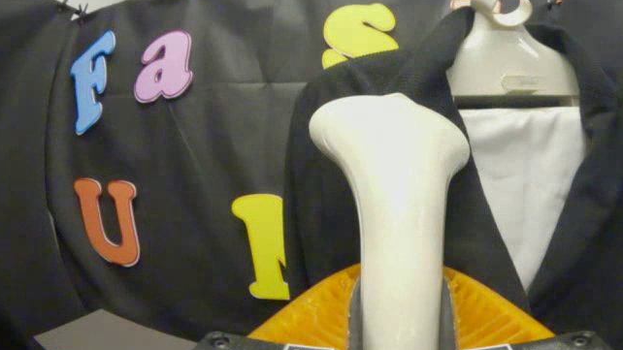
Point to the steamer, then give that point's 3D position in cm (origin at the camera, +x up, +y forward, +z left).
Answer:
(397, 243), at (-3.1, 11.5, -3.2)

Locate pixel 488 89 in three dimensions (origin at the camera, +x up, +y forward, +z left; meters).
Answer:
(0.081, 0.218, -0.143)

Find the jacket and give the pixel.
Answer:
(612, 214)

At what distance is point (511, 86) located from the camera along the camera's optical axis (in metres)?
0.213

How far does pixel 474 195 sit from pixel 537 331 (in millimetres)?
139

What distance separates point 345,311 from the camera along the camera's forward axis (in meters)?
0.106

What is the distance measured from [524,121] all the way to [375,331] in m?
0.210

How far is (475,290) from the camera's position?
10.5cm

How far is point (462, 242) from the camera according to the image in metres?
0.182

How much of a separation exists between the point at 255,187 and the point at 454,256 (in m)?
0.577

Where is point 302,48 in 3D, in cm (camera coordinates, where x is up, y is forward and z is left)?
(34.2, 70.1, 3.8)

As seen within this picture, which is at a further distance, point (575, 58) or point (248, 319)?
point (248, 319)

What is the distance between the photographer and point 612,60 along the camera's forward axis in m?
0.396

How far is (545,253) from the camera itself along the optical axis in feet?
0.600

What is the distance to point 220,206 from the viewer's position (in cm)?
72.8

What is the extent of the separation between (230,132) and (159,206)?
30.4cm

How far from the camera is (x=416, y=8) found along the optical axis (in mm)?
670

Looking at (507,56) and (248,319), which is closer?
(507,56)

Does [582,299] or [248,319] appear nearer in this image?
[582,299]
